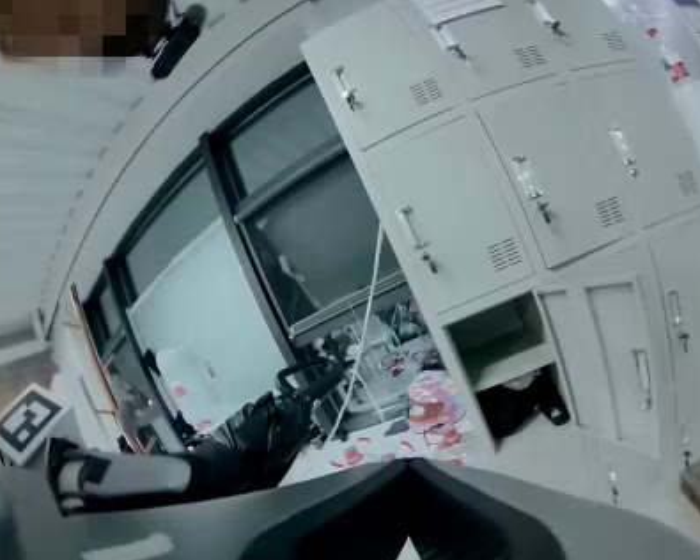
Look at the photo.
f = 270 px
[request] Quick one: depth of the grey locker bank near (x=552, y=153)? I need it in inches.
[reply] 19.7 inches
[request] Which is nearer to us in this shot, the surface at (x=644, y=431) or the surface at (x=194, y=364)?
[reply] the surface at (x=644, y=431)
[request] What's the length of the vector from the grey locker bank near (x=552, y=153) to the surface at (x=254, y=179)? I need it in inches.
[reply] 67.5 inches
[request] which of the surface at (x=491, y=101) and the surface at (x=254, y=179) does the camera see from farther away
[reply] the surface at (x=254, y=179)
